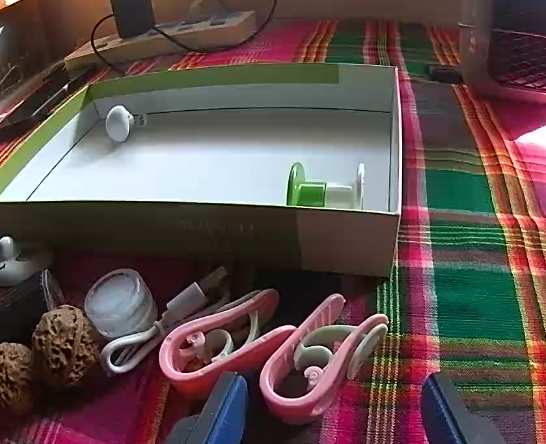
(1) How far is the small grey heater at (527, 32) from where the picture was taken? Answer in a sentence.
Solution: In camera coordinates, the small grey heater at (527, 32) has a depth of 229 mm.
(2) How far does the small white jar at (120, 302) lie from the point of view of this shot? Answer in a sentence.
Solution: Seen from the camera, the small white jar at (120, 302) lies at a depth of 145 mm.
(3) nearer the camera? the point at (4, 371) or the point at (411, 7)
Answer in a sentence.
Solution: Of the point at (4, 371) and the point at (411, 7), the shallower in depth is the point at (4, 371).
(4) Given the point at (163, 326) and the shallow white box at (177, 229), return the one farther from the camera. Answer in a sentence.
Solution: Between the point at (163, 326) and the shallow white box at (177, 229), the object deeper in the scene is the shallow white box at (177, 229).
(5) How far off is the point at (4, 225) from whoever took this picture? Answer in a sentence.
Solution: The picture puts the point at (4, 225) at a depth of 196 mm.
